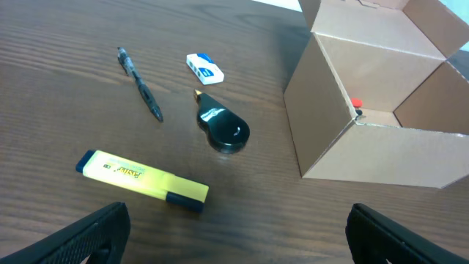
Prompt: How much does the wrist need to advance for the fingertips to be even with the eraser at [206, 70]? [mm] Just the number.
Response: 252

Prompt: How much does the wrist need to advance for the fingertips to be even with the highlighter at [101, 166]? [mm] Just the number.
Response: 101

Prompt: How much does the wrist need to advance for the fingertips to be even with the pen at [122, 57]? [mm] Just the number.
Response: 249

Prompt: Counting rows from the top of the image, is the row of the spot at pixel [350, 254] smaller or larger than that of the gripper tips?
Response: larger

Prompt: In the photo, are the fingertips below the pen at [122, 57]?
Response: yes

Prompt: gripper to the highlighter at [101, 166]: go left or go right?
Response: left

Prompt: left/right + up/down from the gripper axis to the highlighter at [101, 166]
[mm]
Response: 117 left; 45 down

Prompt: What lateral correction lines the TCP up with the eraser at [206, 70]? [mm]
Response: 41 left

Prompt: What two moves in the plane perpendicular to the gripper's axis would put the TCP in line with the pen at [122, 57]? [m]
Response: 0.148 left; 0.024 up

